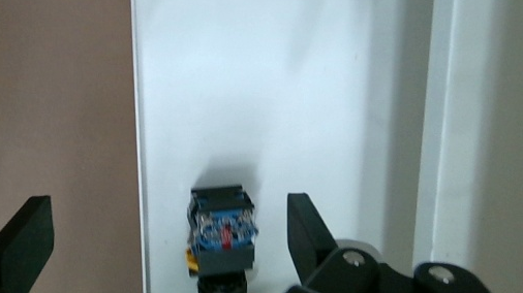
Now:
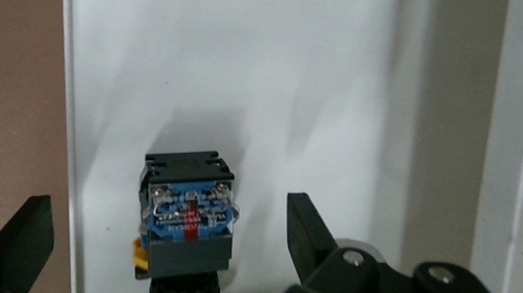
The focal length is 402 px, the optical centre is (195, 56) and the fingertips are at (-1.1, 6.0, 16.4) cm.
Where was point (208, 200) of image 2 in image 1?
[237, 222]
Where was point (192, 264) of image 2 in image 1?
[227, 265]
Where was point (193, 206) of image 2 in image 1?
[227, 227]
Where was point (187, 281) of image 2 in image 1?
[224, 277]
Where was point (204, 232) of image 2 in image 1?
[235, 244]
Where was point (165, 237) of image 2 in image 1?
[209, 248]
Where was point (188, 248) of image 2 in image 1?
[225, 255]
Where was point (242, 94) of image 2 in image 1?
[258, 143]
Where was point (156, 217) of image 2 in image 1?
[202, 234]
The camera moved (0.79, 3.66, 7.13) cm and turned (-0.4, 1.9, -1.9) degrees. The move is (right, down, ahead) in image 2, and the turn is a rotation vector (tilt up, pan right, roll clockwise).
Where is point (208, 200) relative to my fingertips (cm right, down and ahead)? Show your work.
In image 1: (237, 222)
Lens distortion: small, but the point shifts too little to triangulate reliably
Depth ≈ 14.9 cm
Right of the camera = (x − centre x) × depth ÷ focal length = (208 − 195) × 14.9 ÷ 402 = 0.5 cm
Down from the camera = (y − centre y) × depth ÷ focal length = (200 − 56) × 14.9 ÷ 402 = 5.3 cm
From the fingertips = (right, down, depth) − fingertips = (0.5, 5.3, 14.9) − (-1.1, 6.0, 16.4) = (1.6, -0.7, -1.5) cm
Between the fingers? yes
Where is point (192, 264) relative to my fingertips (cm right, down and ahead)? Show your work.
In image 1: (227, 265)
Lens distortion: small
Corrected for the turn = (227, 265) rotated by (0.4, -1.9, 1.9) degrees = (207, 262)
Parallax in x = 207 − 192 = 15 px
Pixels from centre = 207 − 195 = 12 px
Depth = (focal length × move right − pixels from centre × move ahead) ÷ parallax = (402 × 0.79 − 12 × 7.13) ÷ 15 = (317.58 − 85.56) ÷ 15 = 232.02 ÷ 15 = 15.5 cm
Right of the camera = (x − centre x) × depth ÷ focal length = (192 − 195) × 15.5 ÷ 402 = -0.1 cm
Down from the camera = (y − centre y) × depth ÷ focal length = (264 − 56) × 15.5 ÷ 402 = 8.0 cm
From the fingertips = (right, down, depth) − fingertips = (-0.1, 8.0, 15.5) − (-1.1, 6.0, 16.4) = (1.0, 2.0, -0.9) cm
Between the fingers? no
